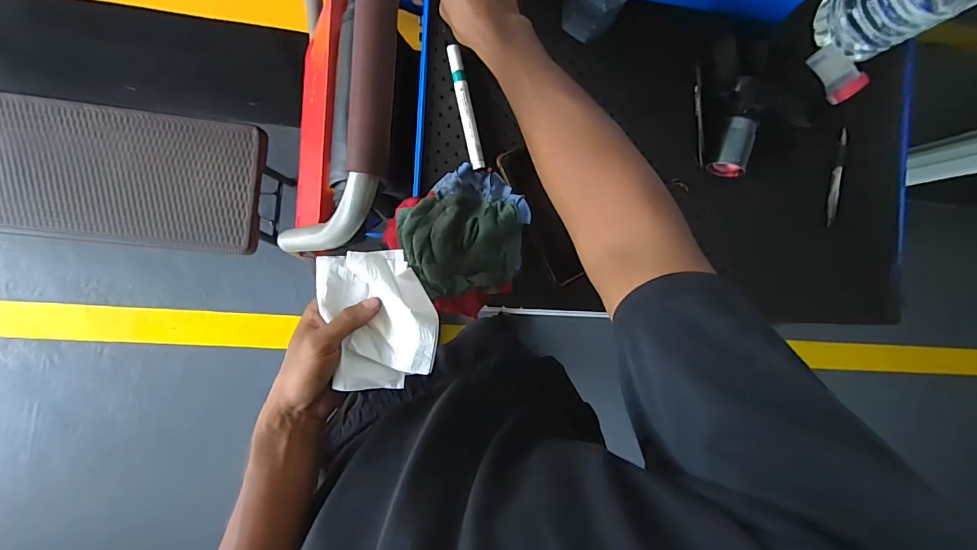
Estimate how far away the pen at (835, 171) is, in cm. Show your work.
Edges: (844, 126), (828, 227)
Real size across the view ≈ 13.6 cm
Size in the image = √((844 − 828)² + (227 − 126)²) = 102 px
Focal length ≈ 430 px
Distance from the camera = focal length × real size ÷ size in the image = 430 × 13.6 ÷ 102 = 57.3 cm
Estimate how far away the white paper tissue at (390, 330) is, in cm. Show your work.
Edges: (378, 250), (377, 388)
Real size across the view ≈ 13.1 cm
Size in the image = √((378 − 377)² + (388 − 250)²) = 138 px
Distance from the camera = focal length × real size ÷ size in the image = 430 × 13.1 ÷ 138 = 40.8 cm
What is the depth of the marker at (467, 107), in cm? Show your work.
Edges: (451, 43), (478, 169)
Real size across the view ≈ 14.8 cm
Size in the image = √((478 − 451)² + (169 − 43)²) = 129 px
Distance from the camera = focal length × real size ÷ size in the image = 430 × 14.8 ÷ 129 = 49.3 cm
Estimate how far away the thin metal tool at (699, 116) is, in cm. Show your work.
Edges: (697, 66), (701, 166)
Real size across the view ≈ 12.8 cm
Size in the image = √((701 − 697)² + (166 − 66)²) = 100 px
Distance from the camera = focal length × real size ÷ size in the image = 430 × 12.8 ÷ 100 = 55.0 cm
